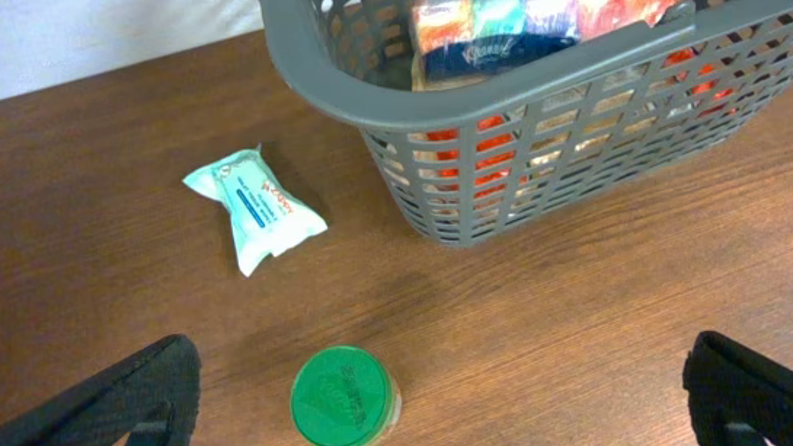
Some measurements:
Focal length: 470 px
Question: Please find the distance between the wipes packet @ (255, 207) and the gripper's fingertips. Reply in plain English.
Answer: Right now, the wipes packet @ (255, 207) is 40.0 cm from the gripper tips.

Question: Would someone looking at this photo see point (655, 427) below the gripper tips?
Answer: Yes.

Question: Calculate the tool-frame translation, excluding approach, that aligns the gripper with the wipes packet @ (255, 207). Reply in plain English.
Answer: In the end effector's frame, pointing the fingers straight at the wipes packet @ (255, 207) calls for a shift of 19.3 cm to the left and 13.6 cm down.

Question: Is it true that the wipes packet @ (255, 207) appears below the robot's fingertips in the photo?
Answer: No.

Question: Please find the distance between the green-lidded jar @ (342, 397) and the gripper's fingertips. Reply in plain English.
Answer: Right now, the green-lidded jar @ (342, 397) is 25.7 cm from the gripper tips.

